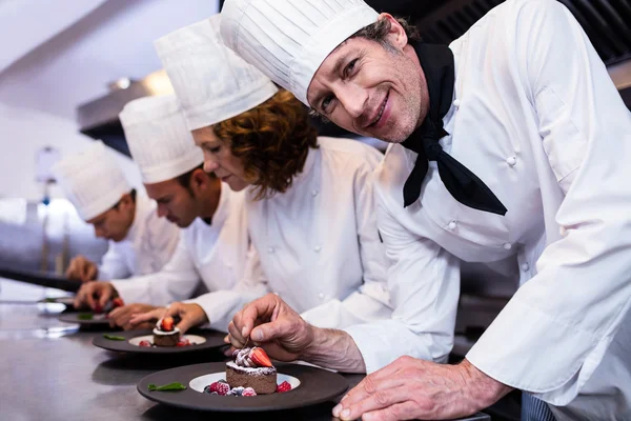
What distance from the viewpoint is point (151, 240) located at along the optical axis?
3867 mm

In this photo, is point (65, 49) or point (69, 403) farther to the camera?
point (65, 49)

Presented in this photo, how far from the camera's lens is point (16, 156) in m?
6.95

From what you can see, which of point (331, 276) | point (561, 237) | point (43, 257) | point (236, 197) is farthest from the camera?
point (43, 257)

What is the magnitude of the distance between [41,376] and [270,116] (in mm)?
1080

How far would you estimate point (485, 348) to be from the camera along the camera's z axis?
43.2 inches

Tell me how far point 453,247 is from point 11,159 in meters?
6.60

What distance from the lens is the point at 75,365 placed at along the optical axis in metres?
1.55

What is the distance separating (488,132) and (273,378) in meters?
0.72

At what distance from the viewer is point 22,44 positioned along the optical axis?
6.00m

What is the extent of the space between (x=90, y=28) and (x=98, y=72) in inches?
31.2

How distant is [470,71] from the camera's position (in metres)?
1.39

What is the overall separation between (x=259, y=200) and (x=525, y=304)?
4.25ft

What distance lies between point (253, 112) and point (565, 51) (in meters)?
1.14

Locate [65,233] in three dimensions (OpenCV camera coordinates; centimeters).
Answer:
(-250, 23, 611)

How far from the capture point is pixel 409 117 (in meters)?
1.37

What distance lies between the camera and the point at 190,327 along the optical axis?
2043 millimetres

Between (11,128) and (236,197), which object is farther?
(11,128)

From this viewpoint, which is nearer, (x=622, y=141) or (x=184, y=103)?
(x=622, y=141)

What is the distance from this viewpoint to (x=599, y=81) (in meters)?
1.15

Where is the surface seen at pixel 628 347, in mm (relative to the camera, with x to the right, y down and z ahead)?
(654, 287, 1276)

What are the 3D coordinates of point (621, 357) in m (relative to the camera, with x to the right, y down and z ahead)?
(0.63, 0.30, 1.27)

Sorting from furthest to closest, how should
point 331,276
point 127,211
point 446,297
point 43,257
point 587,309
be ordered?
point 43,257
point 127,211
point 331,276
point 446,297
point 587,309
